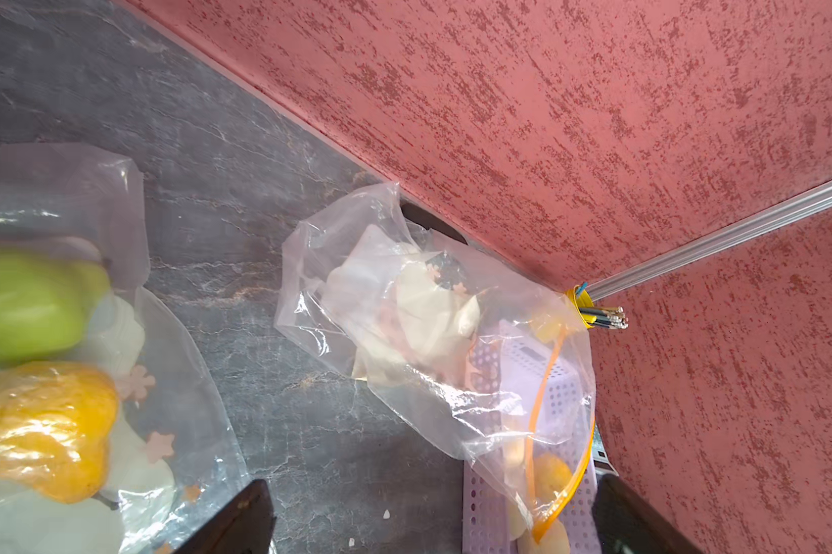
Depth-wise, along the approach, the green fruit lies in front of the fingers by 14.6 cm.
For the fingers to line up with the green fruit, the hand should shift 26.5 cm left.
